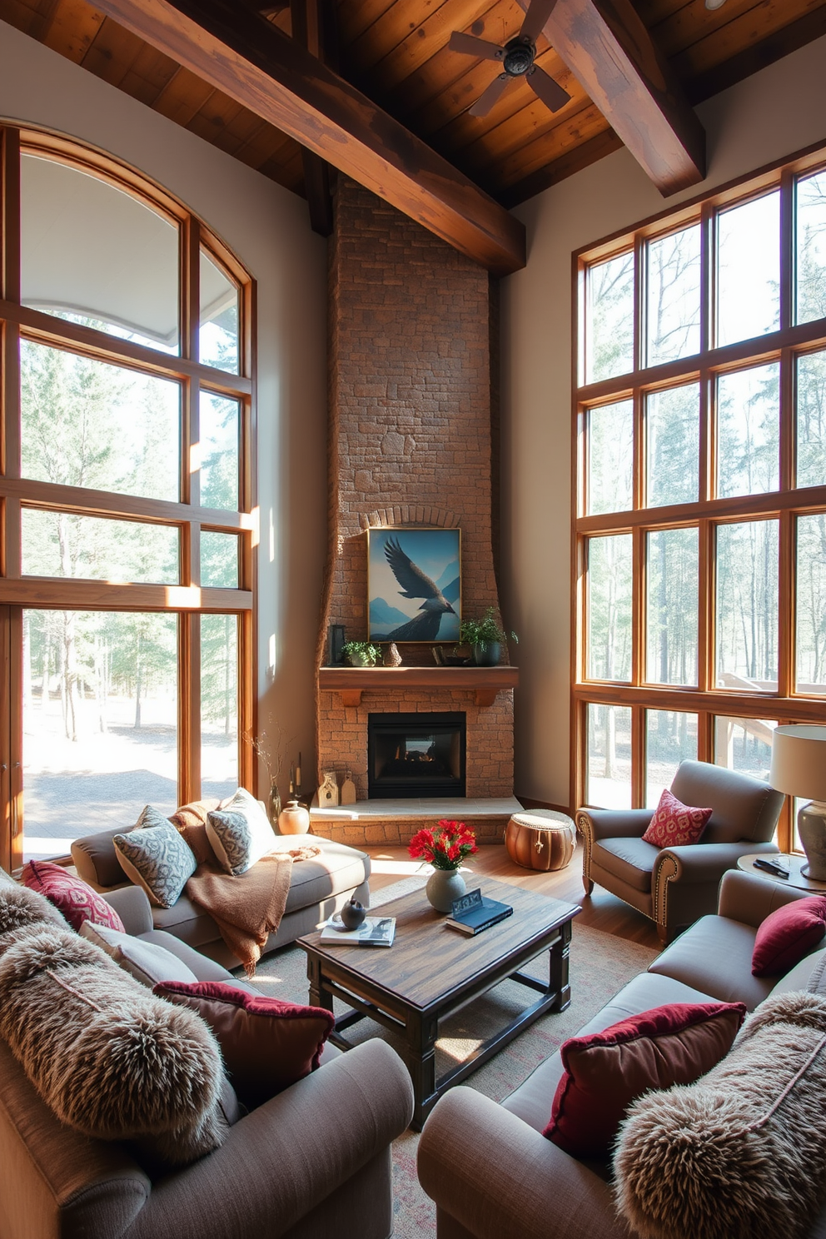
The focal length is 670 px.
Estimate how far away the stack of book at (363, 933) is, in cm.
293.9
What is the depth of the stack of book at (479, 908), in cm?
312.1
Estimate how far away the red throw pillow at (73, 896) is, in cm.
233.4
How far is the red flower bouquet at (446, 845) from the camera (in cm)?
313.5
